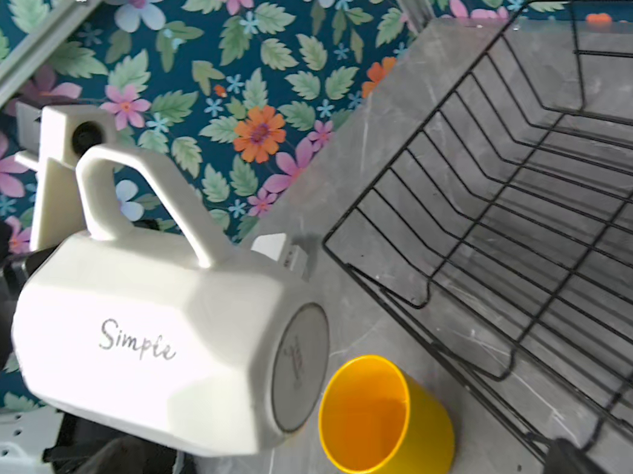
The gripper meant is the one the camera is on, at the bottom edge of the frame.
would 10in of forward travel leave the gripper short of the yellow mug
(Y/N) N.
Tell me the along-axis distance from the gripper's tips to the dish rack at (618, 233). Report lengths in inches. 10.2
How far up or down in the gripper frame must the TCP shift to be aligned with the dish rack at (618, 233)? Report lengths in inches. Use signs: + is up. -3.2
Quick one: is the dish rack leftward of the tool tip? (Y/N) N.
